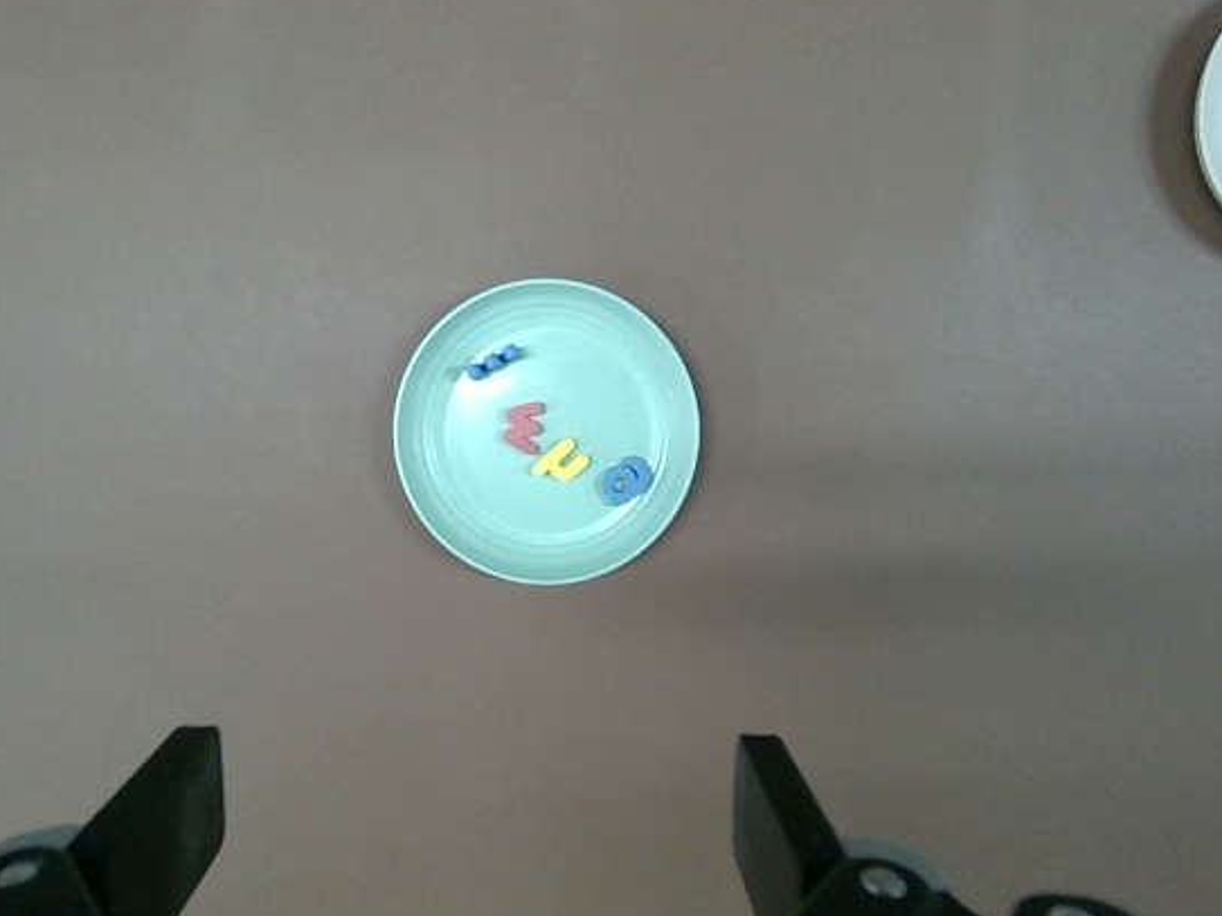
(1) 13 cm of clearance, enough for the green plate?
A: Yes
B: No
Solution: B
